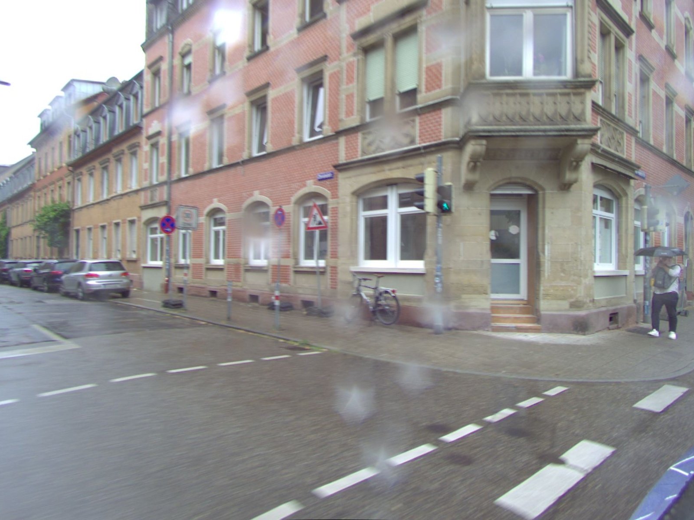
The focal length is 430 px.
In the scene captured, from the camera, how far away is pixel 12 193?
1800 inches

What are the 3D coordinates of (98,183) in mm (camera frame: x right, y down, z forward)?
(-14791, -4412, 25285)

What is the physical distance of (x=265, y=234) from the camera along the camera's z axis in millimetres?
14647

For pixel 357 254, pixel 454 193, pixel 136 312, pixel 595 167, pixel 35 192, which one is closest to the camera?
pixel 454 193

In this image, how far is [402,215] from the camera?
1024cm

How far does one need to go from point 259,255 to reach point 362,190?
5.61 meters

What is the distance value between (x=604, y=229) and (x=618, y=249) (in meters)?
0.60

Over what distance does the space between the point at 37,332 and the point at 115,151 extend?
667 inches

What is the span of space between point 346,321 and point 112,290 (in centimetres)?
1066

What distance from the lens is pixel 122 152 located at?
22127 millimetres

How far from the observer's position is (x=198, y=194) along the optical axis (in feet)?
55.0

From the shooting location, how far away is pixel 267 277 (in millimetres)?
13641

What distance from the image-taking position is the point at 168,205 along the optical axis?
60.2 feet

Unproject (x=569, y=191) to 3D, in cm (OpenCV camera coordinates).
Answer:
(455, -136, 890)

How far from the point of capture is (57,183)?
3195cm

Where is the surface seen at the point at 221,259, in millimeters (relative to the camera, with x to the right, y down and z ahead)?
(-4693, -11, 16028)

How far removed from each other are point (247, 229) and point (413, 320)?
735cm

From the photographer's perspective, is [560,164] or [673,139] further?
[673,139]

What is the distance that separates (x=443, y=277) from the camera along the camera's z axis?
28.5ft

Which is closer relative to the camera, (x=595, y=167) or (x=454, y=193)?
(x=454, y=193)

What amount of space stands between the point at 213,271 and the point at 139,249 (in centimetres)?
665

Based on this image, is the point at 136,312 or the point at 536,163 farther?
the point at 136,312

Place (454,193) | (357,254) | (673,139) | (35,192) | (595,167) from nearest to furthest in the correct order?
(454,193)
(595,167)
(357,254)
(673,139)
(35,192)
